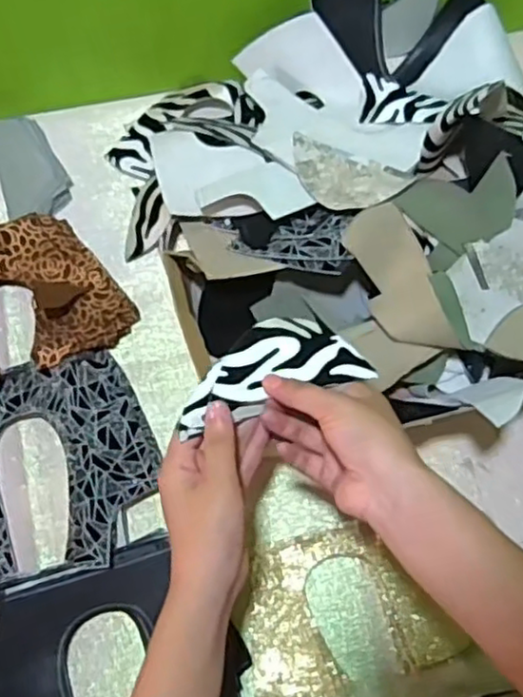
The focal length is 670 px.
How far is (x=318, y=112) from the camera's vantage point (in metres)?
0.579

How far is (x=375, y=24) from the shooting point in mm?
580

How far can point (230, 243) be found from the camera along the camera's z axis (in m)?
0.560

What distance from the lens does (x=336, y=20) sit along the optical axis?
0.573 meters

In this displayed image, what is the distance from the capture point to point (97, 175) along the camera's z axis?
0.670 metres

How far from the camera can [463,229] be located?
0.532 meters

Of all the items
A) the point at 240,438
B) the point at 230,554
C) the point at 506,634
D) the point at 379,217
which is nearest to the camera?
the point at 506,634

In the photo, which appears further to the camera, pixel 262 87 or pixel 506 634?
pixel 262 87

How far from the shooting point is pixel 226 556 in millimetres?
392

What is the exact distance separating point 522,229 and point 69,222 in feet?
1.353

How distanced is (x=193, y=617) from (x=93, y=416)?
23.5cm

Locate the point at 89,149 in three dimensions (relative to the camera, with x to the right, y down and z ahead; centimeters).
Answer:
(-16.6, -19.2, 67.5)

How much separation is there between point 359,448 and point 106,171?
0.419 meters

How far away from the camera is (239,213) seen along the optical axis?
0.588m

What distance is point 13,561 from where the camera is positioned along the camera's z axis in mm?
550

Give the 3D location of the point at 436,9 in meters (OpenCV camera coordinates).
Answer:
(0.167, -0.320, 0.638)

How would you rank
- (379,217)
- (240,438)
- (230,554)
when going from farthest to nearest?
(379,217) > (240,438) > (230,554)

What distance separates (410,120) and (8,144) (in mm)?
363

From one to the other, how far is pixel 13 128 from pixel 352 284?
0.344 m

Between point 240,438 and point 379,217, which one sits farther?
point 379,217

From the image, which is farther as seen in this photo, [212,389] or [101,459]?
[101,459]

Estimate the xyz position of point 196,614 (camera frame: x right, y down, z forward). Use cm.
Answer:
(-3.7, 15.3, 38.0)

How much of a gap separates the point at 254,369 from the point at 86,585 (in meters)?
0.230
